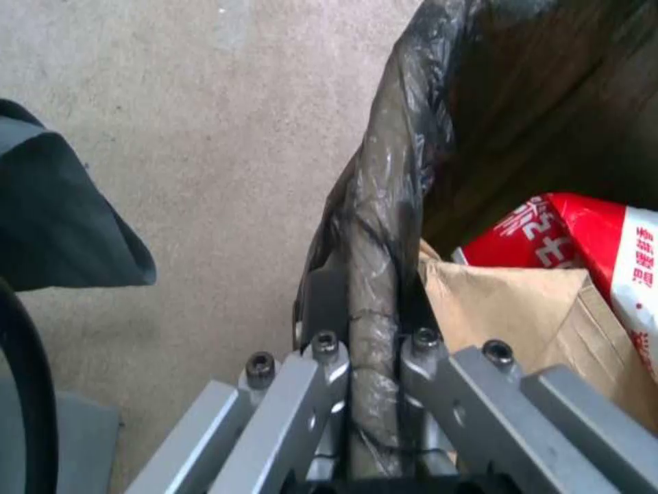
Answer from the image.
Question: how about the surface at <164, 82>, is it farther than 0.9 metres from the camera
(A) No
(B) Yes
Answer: (A) No

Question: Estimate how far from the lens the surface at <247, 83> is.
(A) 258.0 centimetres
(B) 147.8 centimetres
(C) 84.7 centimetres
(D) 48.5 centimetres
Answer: (D) 48.5 centimetres

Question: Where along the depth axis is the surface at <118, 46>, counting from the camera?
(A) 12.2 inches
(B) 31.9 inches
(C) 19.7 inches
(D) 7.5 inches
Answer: (C) 19.7 inches

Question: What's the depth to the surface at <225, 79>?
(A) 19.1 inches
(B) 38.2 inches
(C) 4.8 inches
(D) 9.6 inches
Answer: (A) 19.1 inches

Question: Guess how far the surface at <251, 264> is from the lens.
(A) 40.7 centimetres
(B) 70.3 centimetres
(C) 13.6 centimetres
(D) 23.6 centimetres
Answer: (A) 40.7 centimetres

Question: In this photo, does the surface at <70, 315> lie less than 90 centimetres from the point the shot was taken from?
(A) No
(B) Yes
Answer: (B) Yes

